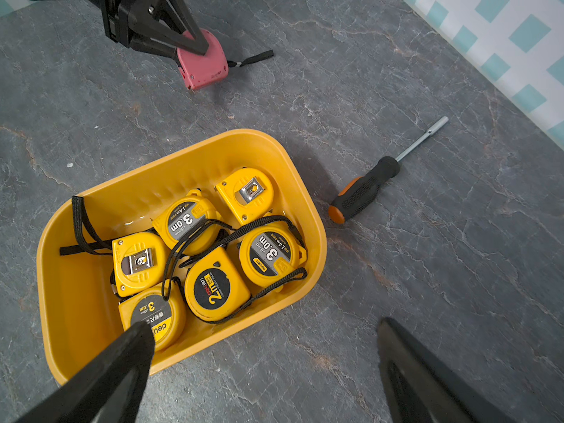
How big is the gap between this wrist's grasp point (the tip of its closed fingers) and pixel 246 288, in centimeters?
14.1

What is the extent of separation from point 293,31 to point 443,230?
1.102 ft

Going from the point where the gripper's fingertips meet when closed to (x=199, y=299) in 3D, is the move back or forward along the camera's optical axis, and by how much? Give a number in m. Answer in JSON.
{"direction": "forward", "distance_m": 0.127}

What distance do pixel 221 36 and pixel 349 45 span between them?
0.198m

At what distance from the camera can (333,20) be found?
375 mm

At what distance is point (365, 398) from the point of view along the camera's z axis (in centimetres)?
23.5

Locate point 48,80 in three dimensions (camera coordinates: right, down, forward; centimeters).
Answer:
(-35.6, -18.6, 32.5)

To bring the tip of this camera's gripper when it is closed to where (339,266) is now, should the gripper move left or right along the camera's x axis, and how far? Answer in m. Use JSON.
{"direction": "right", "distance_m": 0.069}

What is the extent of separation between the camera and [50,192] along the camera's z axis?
0.276 metres

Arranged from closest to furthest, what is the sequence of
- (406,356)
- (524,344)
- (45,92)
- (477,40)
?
(406,356), (524,344), (45,92), (477,40)

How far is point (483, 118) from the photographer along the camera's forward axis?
33.0 cm

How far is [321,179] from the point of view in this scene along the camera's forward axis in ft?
0.974

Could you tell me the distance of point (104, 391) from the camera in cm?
6.8

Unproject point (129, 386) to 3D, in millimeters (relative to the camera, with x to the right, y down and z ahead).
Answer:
(-54, 58, 81)

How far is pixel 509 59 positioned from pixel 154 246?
20.38 inches

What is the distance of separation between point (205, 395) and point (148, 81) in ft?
1.248

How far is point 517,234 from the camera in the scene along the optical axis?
28.8 centimetres

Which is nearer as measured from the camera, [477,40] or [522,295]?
[522,295]

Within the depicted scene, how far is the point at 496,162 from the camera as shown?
0.313 metres

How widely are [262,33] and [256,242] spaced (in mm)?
317

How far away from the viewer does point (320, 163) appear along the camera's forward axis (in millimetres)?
303

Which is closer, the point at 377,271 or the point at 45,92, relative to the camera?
the point at 377,271

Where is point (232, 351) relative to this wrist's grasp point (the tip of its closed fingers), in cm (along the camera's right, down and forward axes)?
(-4.4, 8.4, 14.3)

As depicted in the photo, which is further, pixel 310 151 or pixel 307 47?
pixel 307 47

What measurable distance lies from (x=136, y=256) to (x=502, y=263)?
0.388 metres

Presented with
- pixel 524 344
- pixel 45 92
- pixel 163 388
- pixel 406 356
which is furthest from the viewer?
pixel 45 92

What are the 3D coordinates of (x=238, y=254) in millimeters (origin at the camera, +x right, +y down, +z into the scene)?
(-49, 43, 257)
